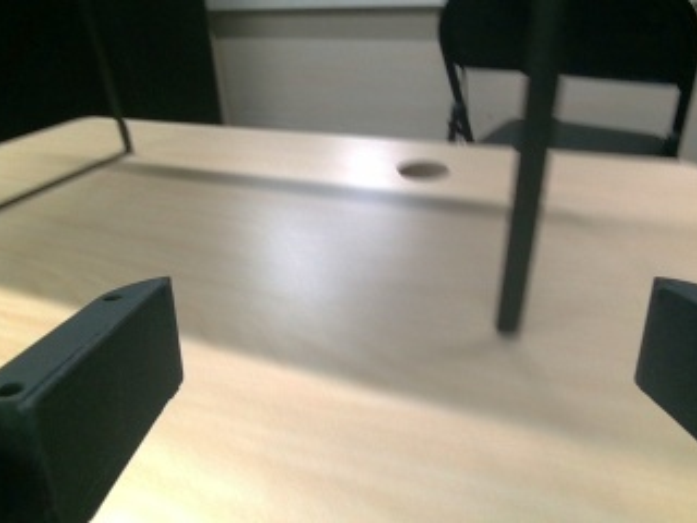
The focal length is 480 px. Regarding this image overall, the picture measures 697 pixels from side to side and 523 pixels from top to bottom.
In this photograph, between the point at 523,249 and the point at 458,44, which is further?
the point at 458,44

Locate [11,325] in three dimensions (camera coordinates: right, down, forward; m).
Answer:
(-0.228, 0.044, 0.328)

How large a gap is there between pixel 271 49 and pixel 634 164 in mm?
1723

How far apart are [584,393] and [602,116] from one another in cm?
157.2

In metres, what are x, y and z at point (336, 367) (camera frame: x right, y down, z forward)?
(-0.007, 0.061, 0.274)

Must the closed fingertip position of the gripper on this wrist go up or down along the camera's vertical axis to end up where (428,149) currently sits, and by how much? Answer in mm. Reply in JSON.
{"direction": "up", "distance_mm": 150}

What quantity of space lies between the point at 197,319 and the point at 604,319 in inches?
10.43

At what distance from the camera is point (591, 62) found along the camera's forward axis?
82.5 centimetres

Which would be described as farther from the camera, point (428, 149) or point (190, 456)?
point (428, 149)

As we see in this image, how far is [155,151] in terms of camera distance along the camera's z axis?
2.155 ft

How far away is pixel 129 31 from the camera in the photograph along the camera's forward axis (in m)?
1.481

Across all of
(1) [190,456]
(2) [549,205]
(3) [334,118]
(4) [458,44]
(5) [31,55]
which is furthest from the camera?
(3) [334,118]

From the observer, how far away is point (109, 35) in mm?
1445

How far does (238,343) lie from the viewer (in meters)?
0.298

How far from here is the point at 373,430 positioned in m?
0.233

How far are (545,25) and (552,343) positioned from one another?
0.571ft

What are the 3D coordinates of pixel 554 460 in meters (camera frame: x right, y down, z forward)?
(0.094, 0.091, 0.211)

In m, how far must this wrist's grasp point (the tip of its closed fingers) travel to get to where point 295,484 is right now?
0.141

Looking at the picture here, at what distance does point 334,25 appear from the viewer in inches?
70.01

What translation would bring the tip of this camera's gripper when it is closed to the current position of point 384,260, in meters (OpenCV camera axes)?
(0.016, -0.007, 0.262)

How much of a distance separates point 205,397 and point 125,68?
5.076 feet

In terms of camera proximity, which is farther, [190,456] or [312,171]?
[312,171]

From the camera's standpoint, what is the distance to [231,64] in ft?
6.689

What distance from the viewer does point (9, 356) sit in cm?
30.0

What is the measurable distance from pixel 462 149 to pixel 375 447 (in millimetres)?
456

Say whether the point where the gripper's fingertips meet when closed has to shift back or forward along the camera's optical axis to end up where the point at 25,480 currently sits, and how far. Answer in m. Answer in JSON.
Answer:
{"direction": "back", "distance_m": 0.054}

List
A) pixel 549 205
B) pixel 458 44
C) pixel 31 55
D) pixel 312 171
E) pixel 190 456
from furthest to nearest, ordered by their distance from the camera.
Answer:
1. pixel 31 55
2. pixel 458 44
3. pixel 312 171
4. pixel 549 205
5. pixel 190 456
